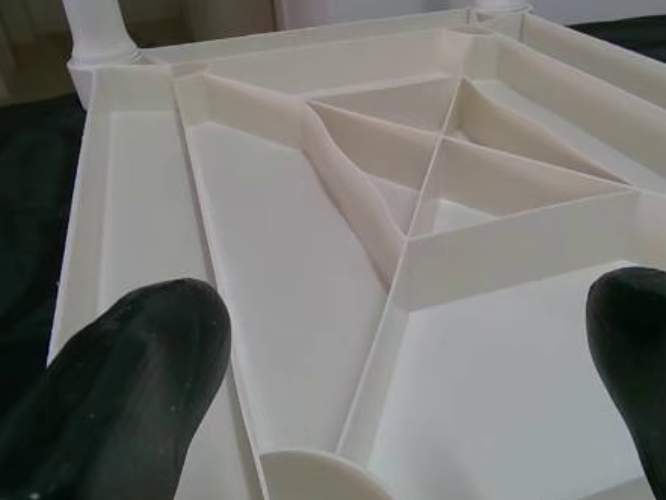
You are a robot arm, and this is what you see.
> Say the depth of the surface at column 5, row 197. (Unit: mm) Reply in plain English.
I'd estimate 352 millimeters.
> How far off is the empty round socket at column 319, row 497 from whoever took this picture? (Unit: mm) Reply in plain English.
It's 142 millimeters away.
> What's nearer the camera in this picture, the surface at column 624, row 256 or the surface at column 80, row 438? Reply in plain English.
Pretty sure it's the surface at column 80, row 438.
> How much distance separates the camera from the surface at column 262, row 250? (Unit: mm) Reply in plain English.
I'd say 251 millimeters.
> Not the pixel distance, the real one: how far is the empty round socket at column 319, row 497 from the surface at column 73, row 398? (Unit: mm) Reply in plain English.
My estimate is 92 millimeters.
